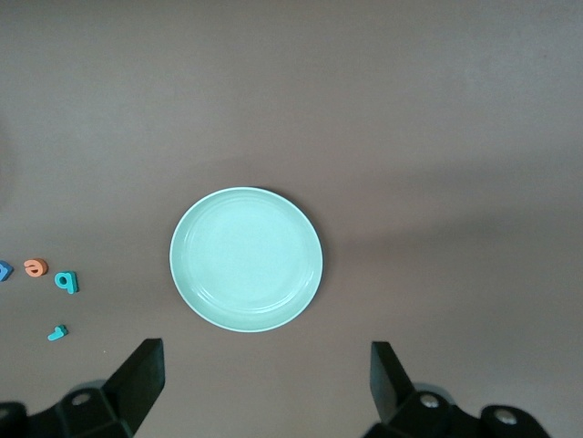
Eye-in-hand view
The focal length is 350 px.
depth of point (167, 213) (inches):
18.5
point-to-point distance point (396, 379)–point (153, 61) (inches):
17.5
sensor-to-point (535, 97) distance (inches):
16.7
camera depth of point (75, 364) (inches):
20.9
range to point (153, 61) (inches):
16.8
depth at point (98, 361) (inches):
20.8
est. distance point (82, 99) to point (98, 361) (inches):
14.9
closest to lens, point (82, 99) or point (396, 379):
point (396, 379)
